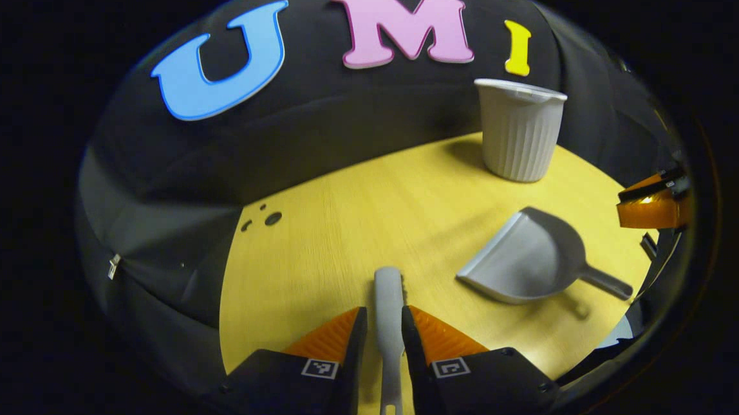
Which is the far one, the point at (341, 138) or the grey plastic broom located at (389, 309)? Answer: point at (341, 138)
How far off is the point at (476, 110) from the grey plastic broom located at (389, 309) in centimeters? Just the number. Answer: 65.4
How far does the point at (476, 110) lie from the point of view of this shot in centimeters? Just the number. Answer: 52.0
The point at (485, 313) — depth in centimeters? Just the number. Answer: 22.2
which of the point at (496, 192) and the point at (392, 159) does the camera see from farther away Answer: point at (392, 159)
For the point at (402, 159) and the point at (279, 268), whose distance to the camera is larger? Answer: point at (402, 159)
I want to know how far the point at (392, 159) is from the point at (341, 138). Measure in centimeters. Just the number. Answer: 16.8
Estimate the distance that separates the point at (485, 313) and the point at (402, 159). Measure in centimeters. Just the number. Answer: 49.0
